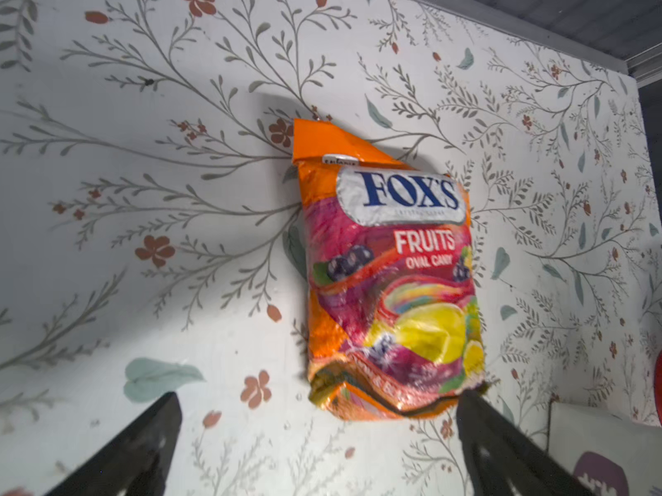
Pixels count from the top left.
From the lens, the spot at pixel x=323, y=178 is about 13.8 centimeters away.
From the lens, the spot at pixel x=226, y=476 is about 13.0 centimeters away.
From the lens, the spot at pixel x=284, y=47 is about 16.6 centimeters away.
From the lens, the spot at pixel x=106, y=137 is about 11.9 centimeters away.
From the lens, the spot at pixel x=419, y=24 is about 22.4 centimeters away.
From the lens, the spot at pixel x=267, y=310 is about 14.6 centimeters away.
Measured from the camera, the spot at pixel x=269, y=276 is 14.8 centimeters away.
